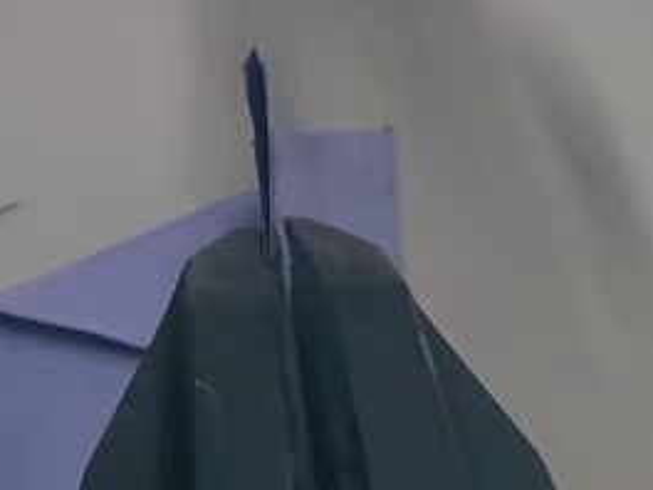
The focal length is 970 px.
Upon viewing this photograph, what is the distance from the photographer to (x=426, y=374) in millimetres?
73

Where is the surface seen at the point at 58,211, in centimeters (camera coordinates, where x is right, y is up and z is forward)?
(-4.4, 0.5, 15.6)

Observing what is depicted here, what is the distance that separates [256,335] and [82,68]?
4.78 inches

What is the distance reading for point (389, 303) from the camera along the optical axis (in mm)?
79

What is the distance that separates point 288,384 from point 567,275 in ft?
0.438

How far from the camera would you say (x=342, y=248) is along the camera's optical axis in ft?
0.283

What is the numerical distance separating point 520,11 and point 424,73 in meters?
0.051

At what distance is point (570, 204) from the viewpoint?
0.211 metres

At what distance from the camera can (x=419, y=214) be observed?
191 mm

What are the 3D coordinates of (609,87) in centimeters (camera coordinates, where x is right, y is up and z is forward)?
(7.0, 4.0, 24.9)

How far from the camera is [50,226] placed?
6.06 inches

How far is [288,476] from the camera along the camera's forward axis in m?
0.065

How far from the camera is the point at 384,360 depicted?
0.240ft

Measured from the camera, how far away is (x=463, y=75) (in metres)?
0.229

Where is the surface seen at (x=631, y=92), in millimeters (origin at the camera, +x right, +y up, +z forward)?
(76, 38, 251)
